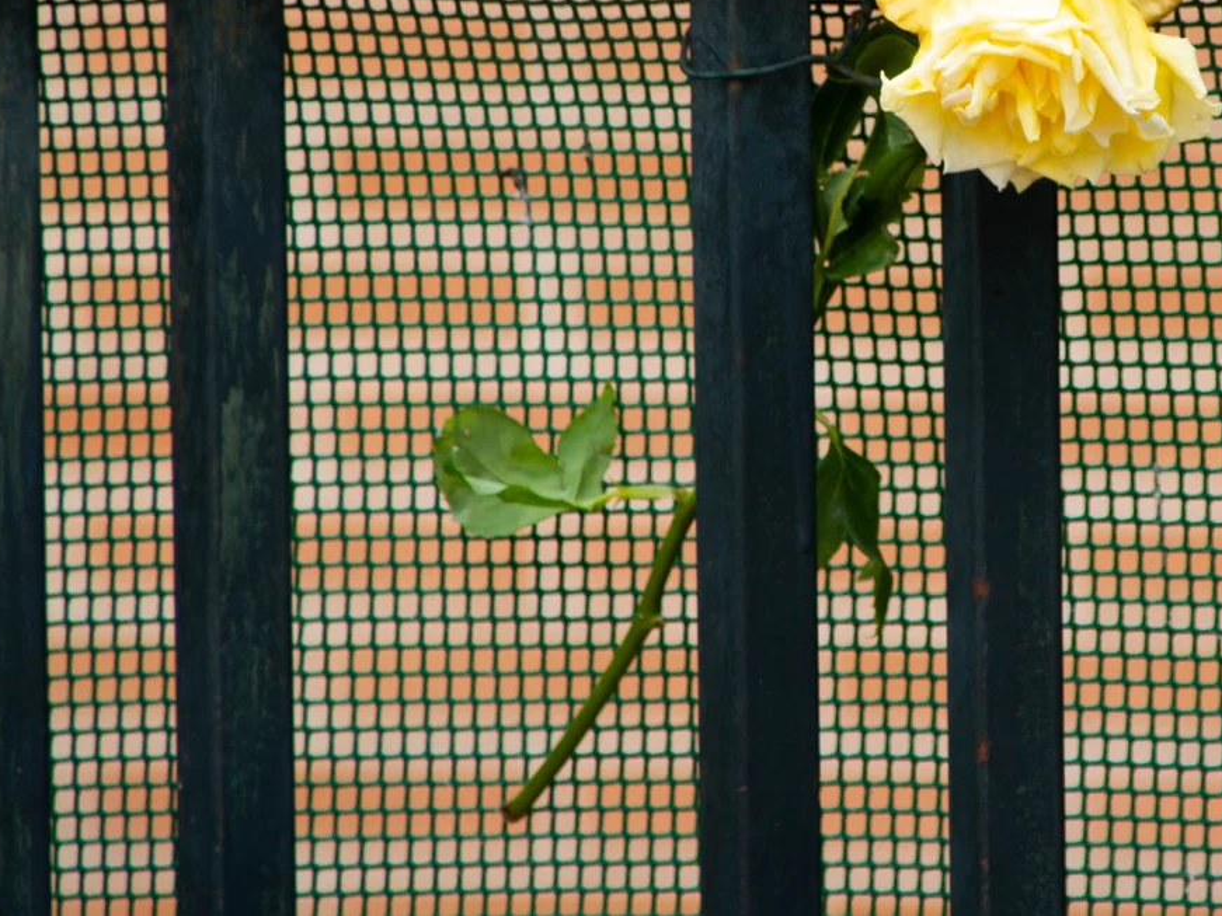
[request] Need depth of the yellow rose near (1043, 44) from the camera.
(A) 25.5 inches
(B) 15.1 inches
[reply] A
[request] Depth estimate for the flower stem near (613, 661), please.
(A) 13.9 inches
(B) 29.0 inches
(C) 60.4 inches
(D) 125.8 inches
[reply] B
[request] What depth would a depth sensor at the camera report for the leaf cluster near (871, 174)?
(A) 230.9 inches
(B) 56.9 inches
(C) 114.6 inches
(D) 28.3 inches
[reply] D
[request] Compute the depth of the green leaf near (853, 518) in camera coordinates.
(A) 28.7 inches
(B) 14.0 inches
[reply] A
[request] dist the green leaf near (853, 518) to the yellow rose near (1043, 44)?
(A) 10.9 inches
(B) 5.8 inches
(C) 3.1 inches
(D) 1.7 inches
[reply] B
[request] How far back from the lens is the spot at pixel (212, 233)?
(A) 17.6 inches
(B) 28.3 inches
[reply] B
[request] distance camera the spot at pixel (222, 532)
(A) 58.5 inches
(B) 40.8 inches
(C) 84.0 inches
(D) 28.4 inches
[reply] D
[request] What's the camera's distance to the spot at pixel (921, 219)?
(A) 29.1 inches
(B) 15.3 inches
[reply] A
